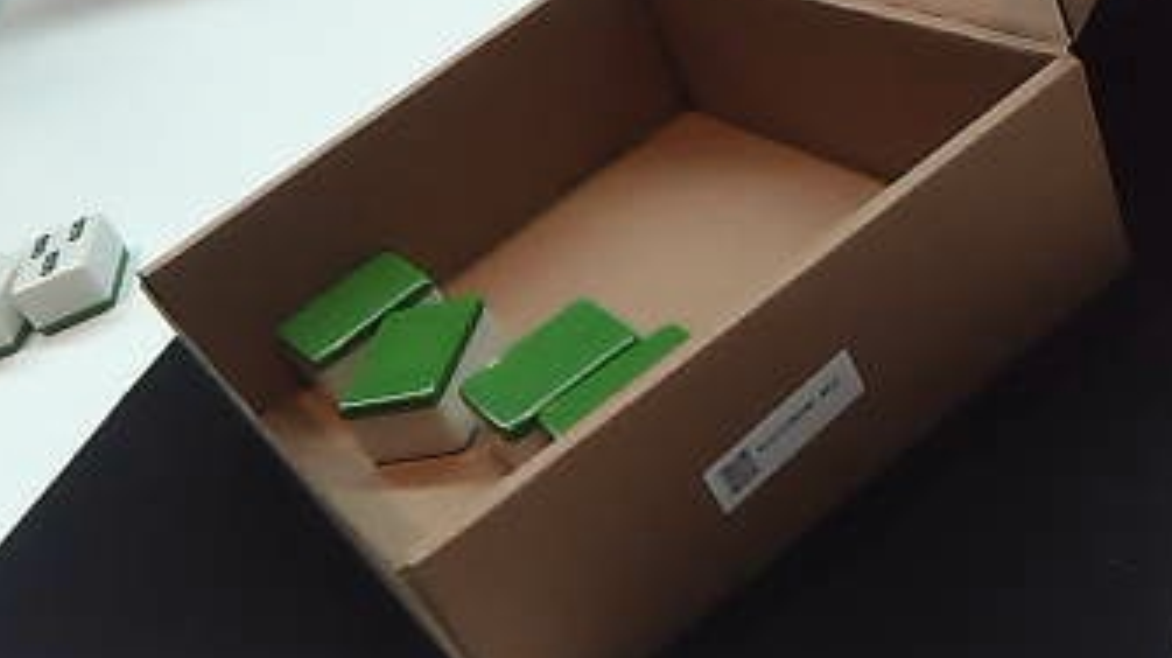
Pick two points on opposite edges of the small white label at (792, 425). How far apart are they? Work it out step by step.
Physical size ≈ 4.3 cm
Edges: (710, 499), (856, 368)
Size in pixels = √((856 − 710)² + (499 − 368)²) = 196 px
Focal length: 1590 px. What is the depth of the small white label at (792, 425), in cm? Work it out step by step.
Depth = focal length × physical size / size in pixels = 1590 × 4.3 / 196 = 34.9 cm
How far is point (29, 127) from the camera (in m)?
0.818
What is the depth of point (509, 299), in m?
0.488
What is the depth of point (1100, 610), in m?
0.311
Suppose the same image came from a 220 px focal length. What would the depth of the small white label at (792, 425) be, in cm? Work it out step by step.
Depth = focal length × physical size / size in pixels = 220 × 4.3 / 196 = 4.8 cm
